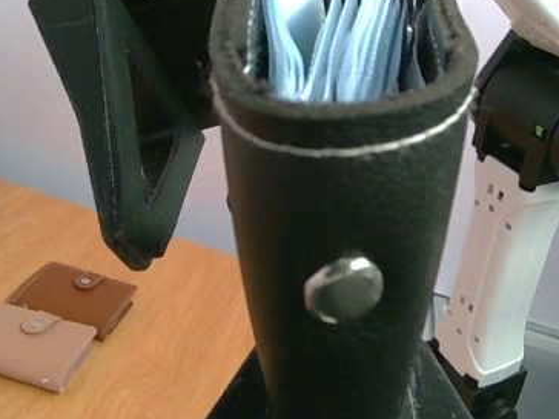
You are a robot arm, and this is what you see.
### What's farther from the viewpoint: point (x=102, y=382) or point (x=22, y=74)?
Point (x=22, y=74)

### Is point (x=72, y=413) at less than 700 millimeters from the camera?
Yes

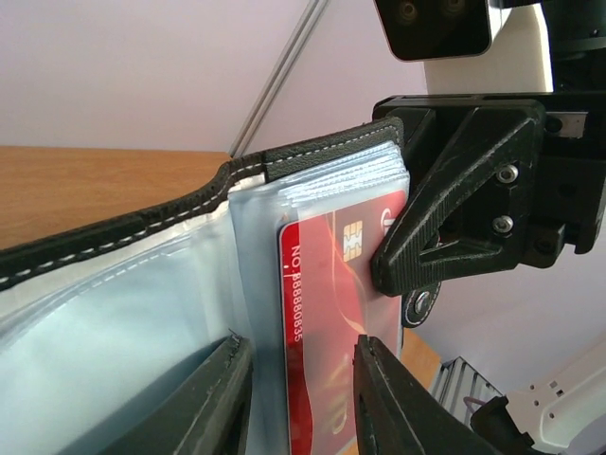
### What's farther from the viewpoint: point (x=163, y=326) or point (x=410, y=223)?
Point (x=410, y=223)

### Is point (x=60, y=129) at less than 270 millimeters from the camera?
No

